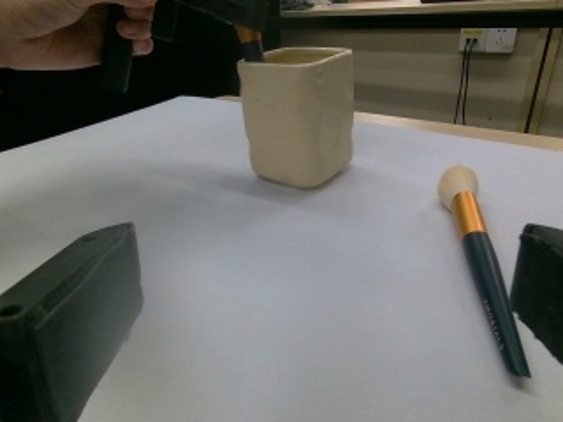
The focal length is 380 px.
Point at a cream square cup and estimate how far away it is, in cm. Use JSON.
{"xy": [296, 85], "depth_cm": 29.2}
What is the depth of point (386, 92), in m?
1.551
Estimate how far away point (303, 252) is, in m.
0.266
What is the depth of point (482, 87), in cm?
135.1
